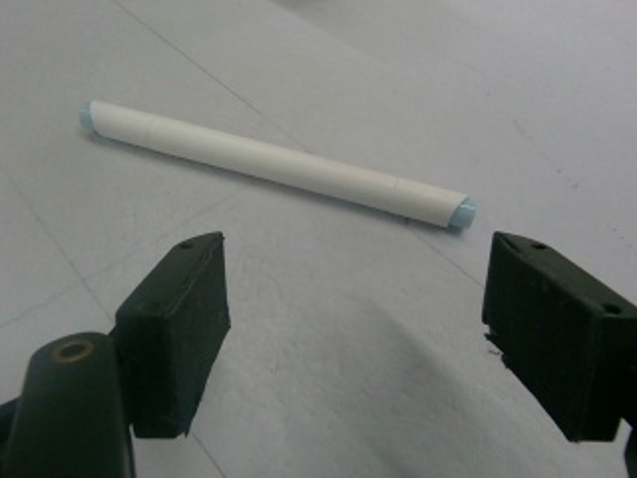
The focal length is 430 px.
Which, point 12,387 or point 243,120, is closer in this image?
point 12,387

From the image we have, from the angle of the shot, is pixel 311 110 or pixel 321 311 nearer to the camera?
pixel 321 311

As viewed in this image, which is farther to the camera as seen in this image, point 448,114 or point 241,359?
point 448,114

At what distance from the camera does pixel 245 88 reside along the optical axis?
0.636 feet

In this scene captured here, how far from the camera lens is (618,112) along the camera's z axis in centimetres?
20.9

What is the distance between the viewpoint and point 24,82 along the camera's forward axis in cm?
18.4

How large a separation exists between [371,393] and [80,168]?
12.8 cm

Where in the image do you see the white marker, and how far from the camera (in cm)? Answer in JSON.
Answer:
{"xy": [277, 164], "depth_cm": 15.4}

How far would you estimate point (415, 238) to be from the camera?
0.151m

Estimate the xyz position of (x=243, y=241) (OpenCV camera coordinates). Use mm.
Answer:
(-25, 1, 144)

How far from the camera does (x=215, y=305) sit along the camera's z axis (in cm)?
8.8

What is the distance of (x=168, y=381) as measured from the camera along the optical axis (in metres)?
0.066

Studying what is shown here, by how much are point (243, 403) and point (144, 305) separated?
57 mm

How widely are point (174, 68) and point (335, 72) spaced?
75mm

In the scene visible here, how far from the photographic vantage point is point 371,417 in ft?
0.373

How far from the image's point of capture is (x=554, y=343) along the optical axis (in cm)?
7.6

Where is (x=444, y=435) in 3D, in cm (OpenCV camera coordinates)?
(3.3, 5.1, 11.3)

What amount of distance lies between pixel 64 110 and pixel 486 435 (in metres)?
0.191
